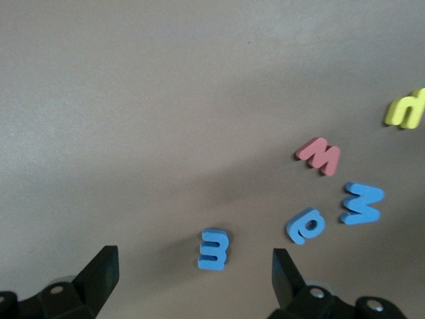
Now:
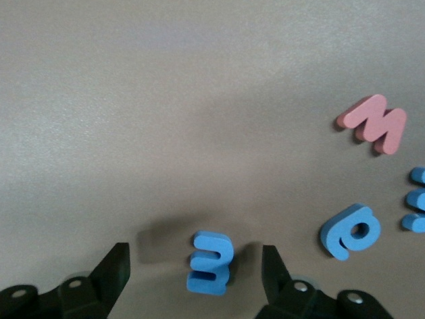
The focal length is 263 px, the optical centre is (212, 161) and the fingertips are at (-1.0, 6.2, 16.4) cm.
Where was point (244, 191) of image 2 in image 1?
[235, 202]
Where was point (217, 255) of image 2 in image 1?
[218, 244]
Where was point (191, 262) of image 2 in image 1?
[200, 249]
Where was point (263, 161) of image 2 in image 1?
[247, 181]
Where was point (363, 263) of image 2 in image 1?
[314, 246]
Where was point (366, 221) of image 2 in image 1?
[315, 219]
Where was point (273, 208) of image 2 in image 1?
[254, 211]
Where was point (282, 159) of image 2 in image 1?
[259, 179]
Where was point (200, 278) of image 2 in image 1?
[206, 260]
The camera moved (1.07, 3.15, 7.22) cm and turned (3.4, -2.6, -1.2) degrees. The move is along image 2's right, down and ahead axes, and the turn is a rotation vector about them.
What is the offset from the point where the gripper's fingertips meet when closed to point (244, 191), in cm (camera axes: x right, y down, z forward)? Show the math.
Same point in image 1: (235, 202)
Lens distortion: small
Corrected for the turn = (235, 202) rotated by (-3.4, 2.6, 1.2) degrees = (246, 219)
Disparity in y = 219 - 191 = 28 px
Pixels from centre = 219 - 161 = 58 px
Depth = (focal length * move down - pixels from centre * move ahead) / disparity = (263 * 3.15 - 58 * 7.22) / 28 = (828.45 - 418.76) / 28 = 409.69 / 28 = 14.6 cm
Right of the camera = (x - centre x) * depth / focal length = (244 - 212) * 14.6 / 263 = 1.8 cm
Down from the camera = (y - centre y) * depth / focal length = (191 - 161) * 14.6 / 263 = 1.7 cm
Offset = (right, down, depth) - fingertips = (1.8, 1.7, 14.6) - (-1.0, 6.2, 16.4) = (2.8, -4.5, -1.8) cm
Between the fingers? no
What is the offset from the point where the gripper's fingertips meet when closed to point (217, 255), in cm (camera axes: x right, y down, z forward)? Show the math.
Same point in image 1: (218, 244)
Lens distortion: small
Corrected for the turn = (218, 244) rotated by (-3.4, 2.6, 1.2) degrees = (228, 262)
Disparity in x = 228 - 217 = 11 px
Pixels from centre = 228 - 212 = 16 px
Depth = (focal length * move right - pixels from centre * move ahead) / disparity = (263 * 1.07 - 16 * 7.22) / 11 = (281.41 - 115.52) / 11 = 165.89 / 11 = 15.1 cm
Right of the camera = (x - centre x) * depth / focal length = (217 - 212) * 15.1 / 263 = 0.3 cm
Down from the camera = (y - centre y) * depth / focal length = (255 - 161) * 15.1 / 263 = 5.4 cm
Offset = (right, down, depth) - fingertips = (0.3, 5.4, 15.1) - (-1.0, 6.2, 16.4) = (1.3, -0.8, -1.3) cm
Between the fingers? yes
